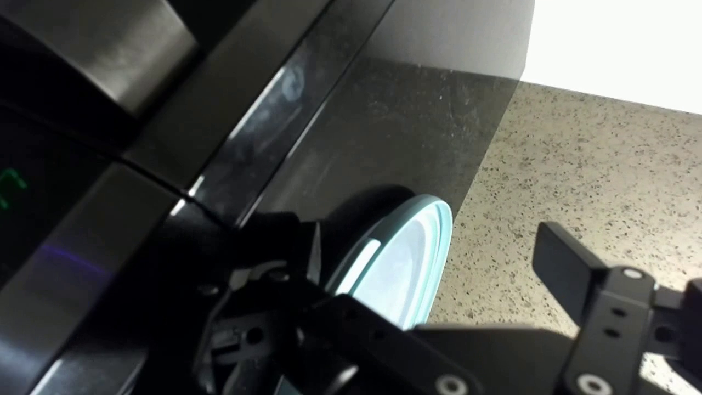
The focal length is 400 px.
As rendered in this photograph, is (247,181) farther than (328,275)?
No

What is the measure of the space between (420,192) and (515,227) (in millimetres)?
221

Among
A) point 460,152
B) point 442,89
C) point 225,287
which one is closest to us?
point 225,287

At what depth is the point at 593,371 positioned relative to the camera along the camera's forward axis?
0.07m

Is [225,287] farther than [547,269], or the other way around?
[547,269]

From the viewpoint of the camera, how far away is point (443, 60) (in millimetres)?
241

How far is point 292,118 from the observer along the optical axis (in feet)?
0.43

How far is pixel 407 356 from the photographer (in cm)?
7.6

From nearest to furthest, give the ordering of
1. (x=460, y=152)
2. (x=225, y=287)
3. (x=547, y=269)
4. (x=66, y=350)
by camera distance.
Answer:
(x=66, y=350)
(x=225, y=287)
(x=547, y=269)
(x=460, y=152)

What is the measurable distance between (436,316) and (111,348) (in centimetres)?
36.3

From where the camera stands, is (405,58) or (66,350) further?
(405,58)

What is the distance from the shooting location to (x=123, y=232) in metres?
0.10

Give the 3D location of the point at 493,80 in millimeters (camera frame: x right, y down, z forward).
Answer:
(131, -110, 376)

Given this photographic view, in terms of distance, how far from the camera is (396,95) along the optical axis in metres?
0.20

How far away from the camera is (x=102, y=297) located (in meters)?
0.09

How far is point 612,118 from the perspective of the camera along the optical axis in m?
0.50

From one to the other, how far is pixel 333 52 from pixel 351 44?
12 millimetres

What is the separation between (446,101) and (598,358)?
0.709ft

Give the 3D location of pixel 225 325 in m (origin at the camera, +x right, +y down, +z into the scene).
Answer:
(-0.032, 0.032, 0.101)

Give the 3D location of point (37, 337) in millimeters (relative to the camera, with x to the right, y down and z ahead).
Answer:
(-69, 31, 88)

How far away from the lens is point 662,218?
1.391 ft

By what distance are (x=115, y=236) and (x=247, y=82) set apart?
0.176 ft
